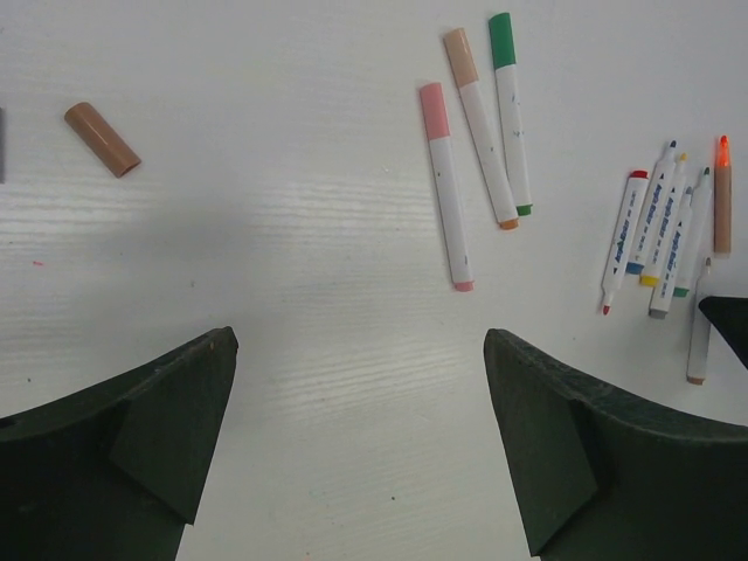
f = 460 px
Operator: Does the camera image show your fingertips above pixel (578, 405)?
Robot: yes
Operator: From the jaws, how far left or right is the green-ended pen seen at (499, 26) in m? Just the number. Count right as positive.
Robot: 0.080
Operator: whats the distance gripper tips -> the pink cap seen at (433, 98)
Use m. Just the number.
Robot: 0.169
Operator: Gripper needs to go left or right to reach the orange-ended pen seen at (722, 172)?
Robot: right
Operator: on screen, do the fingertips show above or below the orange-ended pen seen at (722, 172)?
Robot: below
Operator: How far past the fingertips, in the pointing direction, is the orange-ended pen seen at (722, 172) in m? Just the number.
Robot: 0.238
